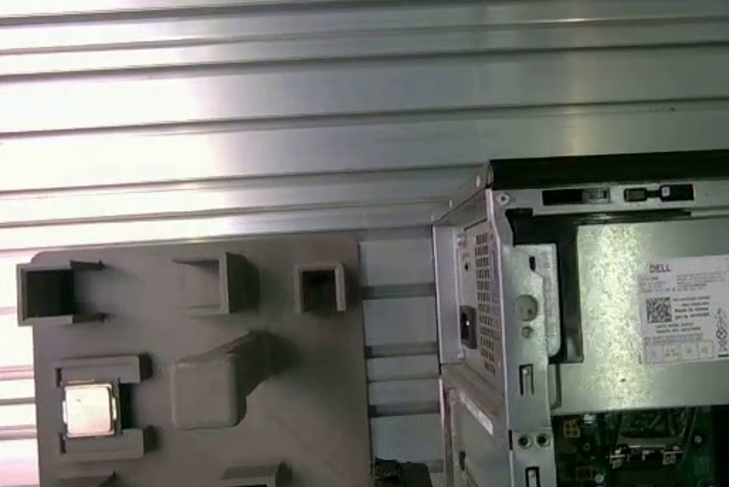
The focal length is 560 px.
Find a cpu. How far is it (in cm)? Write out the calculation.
Pixel: (90, 409)
Edges: (62, 411), (116, 409)
Span in pixels = sqrt((116 - 62)**2 + (411 - 409)**2) = 54 px
Physical span ~ 3.4 cm
Distance = focal length * physical span / span in pixels = 560 * 3.4 / 54 = 35.3 cm
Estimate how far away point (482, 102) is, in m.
0.39
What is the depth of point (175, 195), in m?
0.38
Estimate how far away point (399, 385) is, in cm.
38.1
